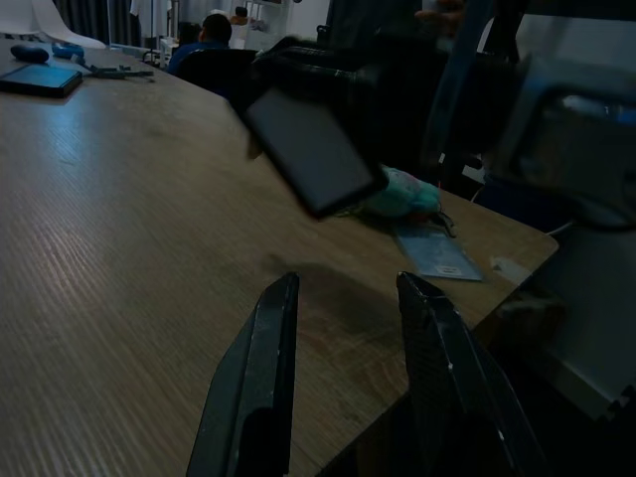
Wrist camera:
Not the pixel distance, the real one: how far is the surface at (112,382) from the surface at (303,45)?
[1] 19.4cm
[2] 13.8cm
1

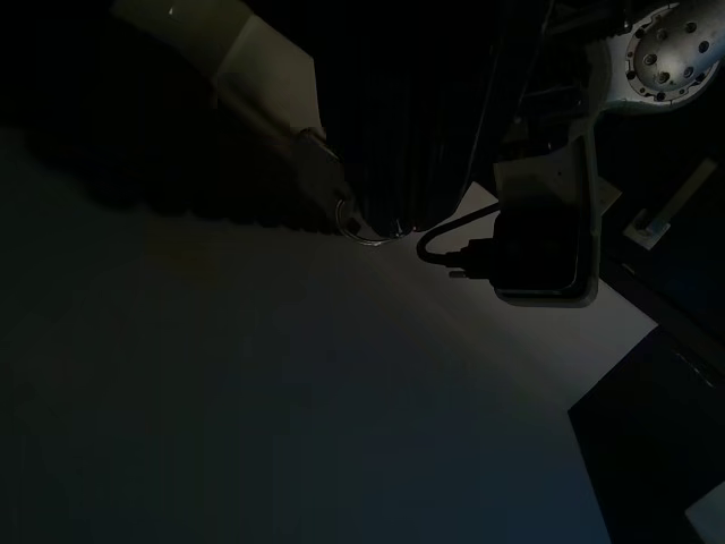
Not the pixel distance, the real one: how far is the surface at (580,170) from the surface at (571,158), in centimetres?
0.8cm

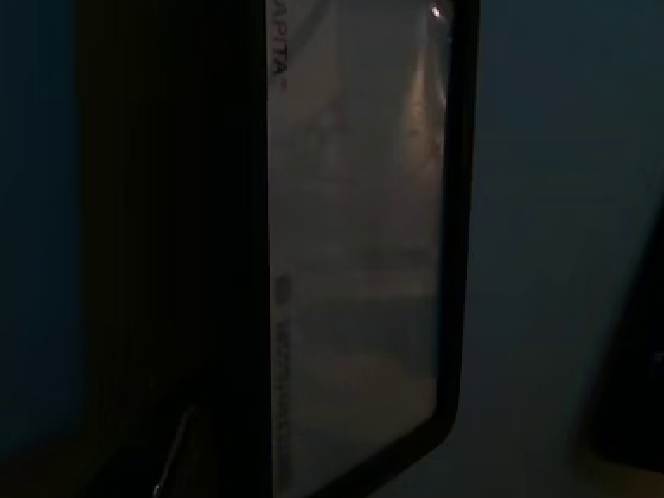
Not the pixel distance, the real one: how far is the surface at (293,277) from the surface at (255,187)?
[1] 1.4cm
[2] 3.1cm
1

